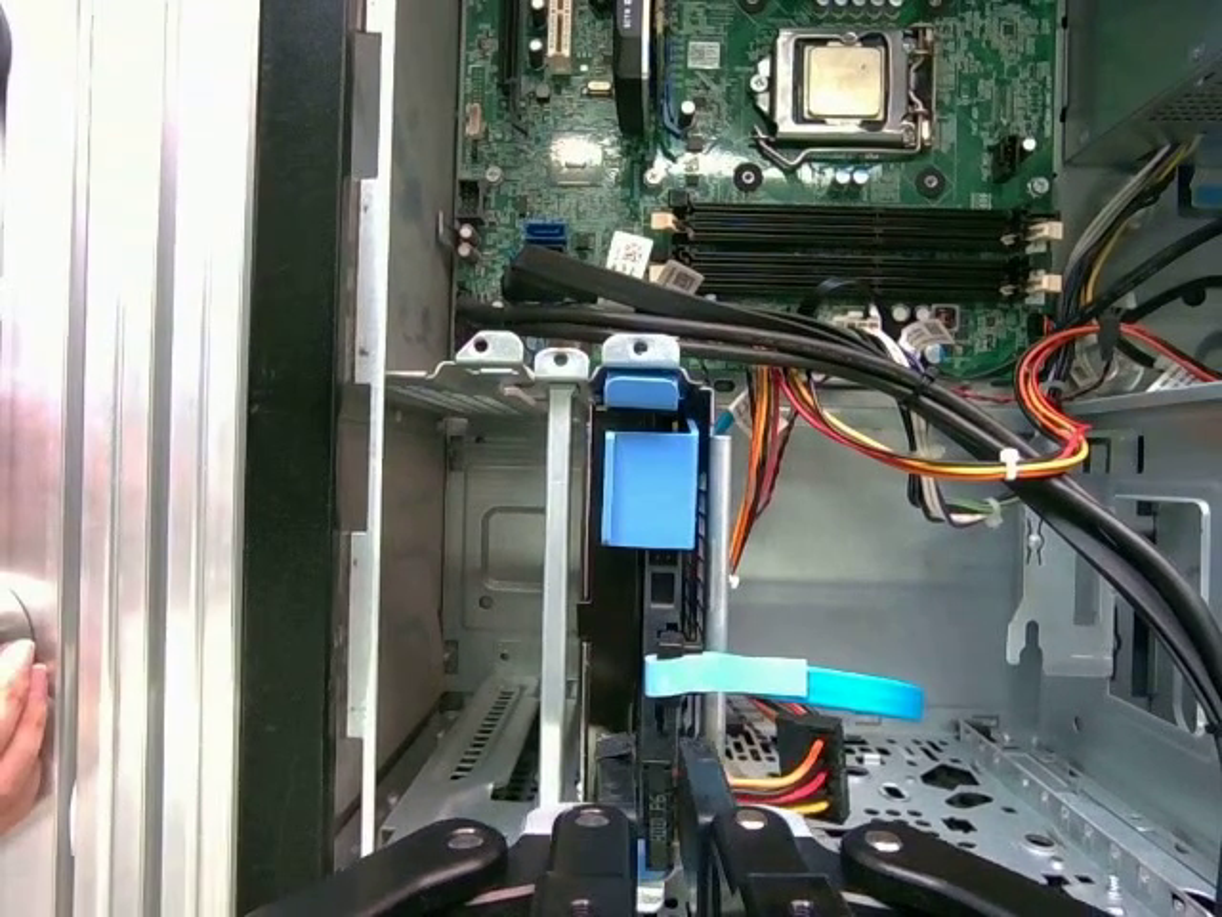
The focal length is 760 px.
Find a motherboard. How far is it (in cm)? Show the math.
Position in the image: (846, 157)
Edge pixels: (459, 183), (1055, 189)
Size in pixels = sqrt((1055 - 459)^2 + (189 - 183)^2) = 596 px
Real size: about 24.4 cm
Distance = focal length * real size / size in pixels = 760 * 24.4 / 596 = 31.1 cm
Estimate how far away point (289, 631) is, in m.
0.156
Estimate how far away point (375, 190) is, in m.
0.162
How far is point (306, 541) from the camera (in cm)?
15.6
